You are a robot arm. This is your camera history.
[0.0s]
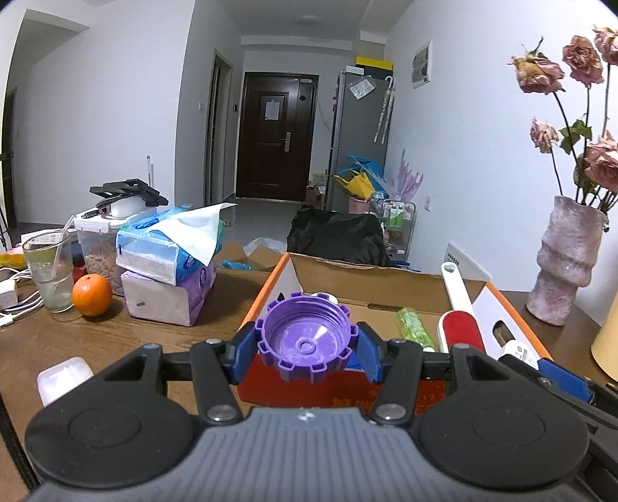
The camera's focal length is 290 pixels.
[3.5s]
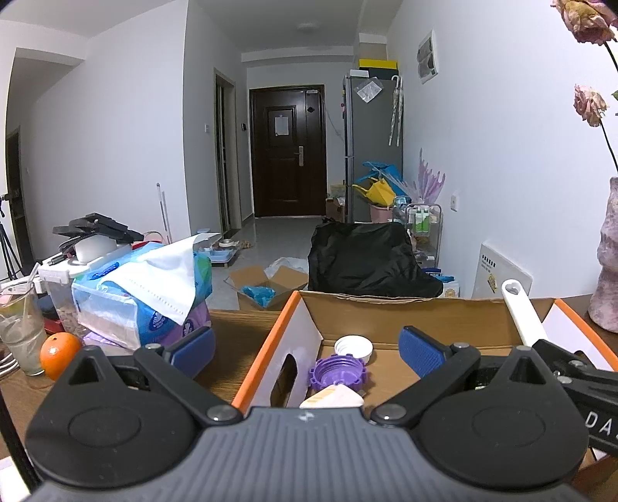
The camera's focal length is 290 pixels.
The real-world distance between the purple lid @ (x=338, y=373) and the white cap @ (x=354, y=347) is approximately 4.3 centimeters.
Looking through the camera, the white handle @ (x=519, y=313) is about 23.6 centimeters away.
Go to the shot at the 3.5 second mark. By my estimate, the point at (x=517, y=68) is 72.2 centimeters from the camera.
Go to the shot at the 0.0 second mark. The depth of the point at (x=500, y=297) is 35.6 centimeters.
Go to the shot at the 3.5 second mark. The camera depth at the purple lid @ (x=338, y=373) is 26.3 centimeters.
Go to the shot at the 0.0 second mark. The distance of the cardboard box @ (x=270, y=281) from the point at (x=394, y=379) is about 26.6 centimeters.
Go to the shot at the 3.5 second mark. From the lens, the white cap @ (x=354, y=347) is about 29.8 centimeters away.
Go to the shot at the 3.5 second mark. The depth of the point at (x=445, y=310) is 29.0 centimeters.
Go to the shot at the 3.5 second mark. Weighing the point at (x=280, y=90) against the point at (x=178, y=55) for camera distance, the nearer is the point at (x=178, y=55).
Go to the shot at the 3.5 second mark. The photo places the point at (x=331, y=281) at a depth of 129.4 centimeters.
